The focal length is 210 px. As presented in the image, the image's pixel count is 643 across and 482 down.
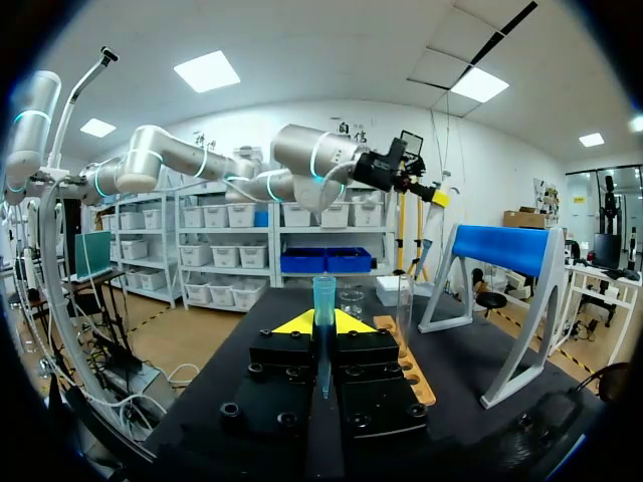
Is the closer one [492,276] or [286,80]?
[286,80]

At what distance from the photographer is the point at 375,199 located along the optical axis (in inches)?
71.41

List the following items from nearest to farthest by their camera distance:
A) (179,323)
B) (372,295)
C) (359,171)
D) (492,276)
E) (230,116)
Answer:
1. (359,171)
2. (372,295)
3. (179,323)
4. (492,276)
5. (230,116)

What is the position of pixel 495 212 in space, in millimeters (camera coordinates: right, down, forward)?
(2614, -350, 2479)

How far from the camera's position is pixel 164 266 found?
2.003 meters

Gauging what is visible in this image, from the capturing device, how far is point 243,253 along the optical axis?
2.022 meters

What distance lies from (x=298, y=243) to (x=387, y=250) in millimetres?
1037

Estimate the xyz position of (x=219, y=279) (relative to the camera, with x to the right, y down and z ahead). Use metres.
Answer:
(-1.267, 0.531, 2.267)

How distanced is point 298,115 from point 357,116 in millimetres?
744

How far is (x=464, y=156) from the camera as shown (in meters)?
2.438

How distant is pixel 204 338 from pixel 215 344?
0.522ft

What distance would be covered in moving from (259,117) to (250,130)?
0.204 meters

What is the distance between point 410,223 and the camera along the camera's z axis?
2434 millimetres

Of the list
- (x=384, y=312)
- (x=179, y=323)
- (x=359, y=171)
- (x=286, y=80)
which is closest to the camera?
(x=359, y=171)

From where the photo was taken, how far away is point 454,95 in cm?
189.1

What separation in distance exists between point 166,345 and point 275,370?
79.95 inches

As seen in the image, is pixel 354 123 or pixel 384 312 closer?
pixel 384 312

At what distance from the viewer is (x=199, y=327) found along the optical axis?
1687 millimetres

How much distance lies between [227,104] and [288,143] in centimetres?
276.1

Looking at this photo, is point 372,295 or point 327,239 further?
point 327,239

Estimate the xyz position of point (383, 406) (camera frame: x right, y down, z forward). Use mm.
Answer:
(19, 57, 52)

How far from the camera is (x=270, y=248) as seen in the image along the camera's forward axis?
1979mm

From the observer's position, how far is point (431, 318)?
0.512 m
